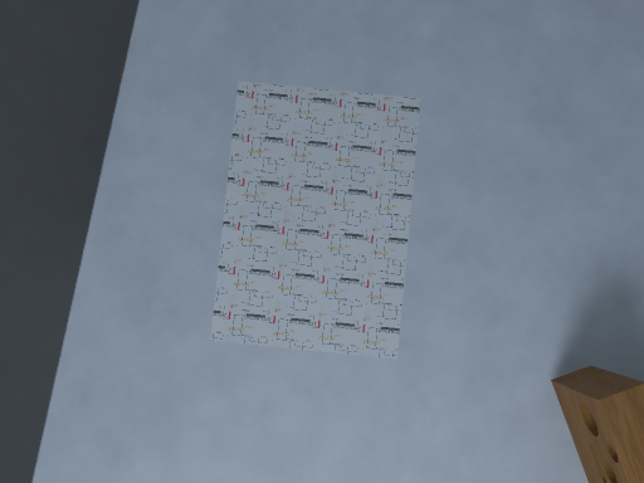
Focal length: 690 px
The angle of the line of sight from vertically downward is 3 deg.
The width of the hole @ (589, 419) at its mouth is 35 millimetres.
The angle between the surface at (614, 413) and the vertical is 90 deg.
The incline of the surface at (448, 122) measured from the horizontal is 0 deg.
